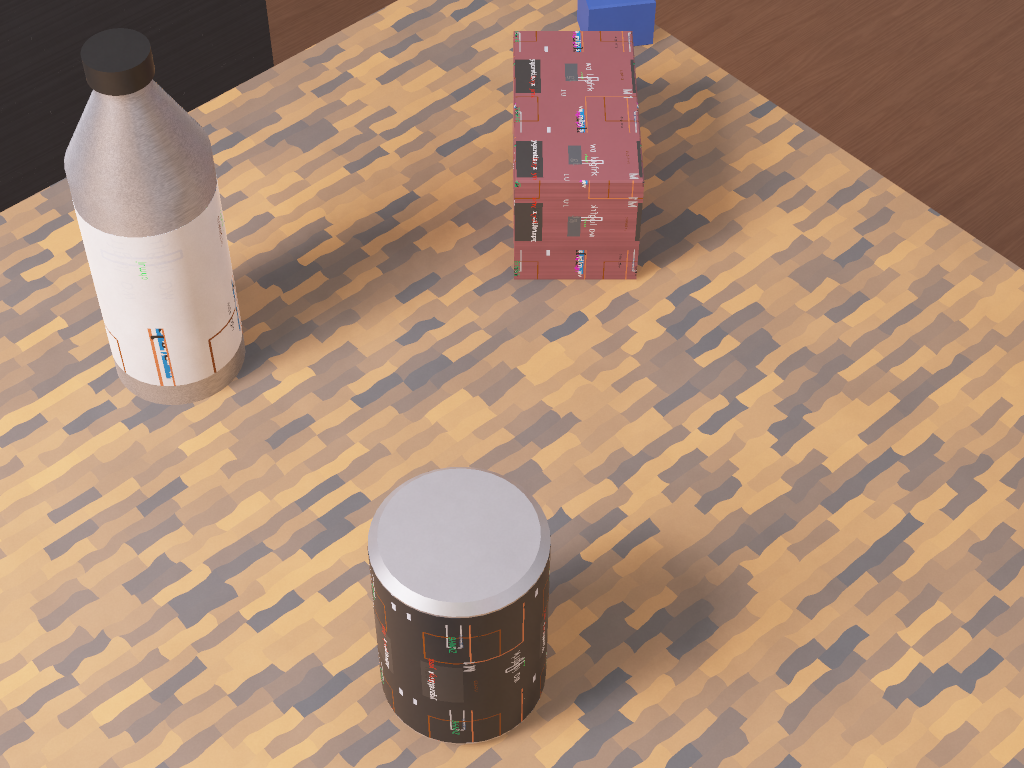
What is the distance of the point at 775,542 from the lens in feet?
2.744

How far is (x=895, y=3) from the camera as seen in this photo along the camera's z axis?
211.0 cm

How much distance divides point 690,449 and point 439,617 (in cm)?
22.9

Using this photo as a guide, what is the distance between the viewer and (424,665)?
2.351 feet

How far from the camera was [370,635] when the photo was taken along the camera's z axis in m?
0.802

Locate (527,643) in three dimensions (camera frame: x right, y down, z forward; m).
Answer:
(0.006, 0.107, 0.722)

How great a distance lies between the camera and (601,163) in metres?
0.900

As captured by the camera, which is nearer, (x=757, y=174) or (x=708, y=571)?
(x=708, y=571)

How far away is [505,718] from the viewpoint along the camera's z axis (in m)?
0.755

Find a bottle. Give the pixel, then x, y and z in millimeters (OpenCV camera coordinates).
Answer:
(153, 228), at (-163, -71, 795)

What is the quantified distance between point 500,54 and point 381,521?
0.446 m

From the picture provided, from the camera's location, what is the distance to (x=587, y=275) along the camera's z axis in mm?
944

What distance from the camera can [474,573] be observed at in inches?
27.25

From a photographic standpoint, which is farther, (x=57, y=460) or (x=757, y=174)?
(x=757, y=174)

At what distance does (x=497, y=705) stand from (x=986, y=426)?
1.002 ft

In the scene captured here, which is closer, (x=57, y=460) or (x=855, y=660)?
(x=855, y=660)

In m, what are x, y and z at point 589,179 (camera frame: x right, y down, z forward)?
(0.040, -0.104, 0.893)

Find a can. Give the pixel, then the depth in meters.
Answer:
(461,602), 0.683 meters

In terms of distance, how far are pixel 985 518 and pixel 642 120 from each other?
326 millimetres
